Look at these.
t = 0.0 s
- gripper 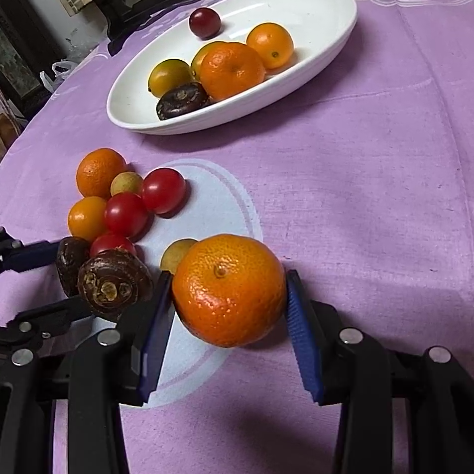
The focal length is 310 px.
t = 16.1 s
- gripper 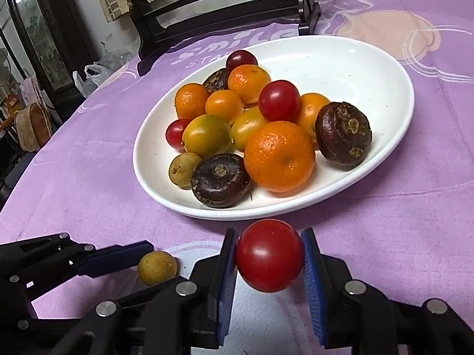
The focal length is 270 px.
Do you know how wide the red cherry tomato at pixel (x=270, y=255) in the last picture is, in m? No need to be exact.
0.03
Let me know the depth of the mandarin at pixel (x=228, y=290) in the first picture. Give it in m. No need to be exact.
0.10
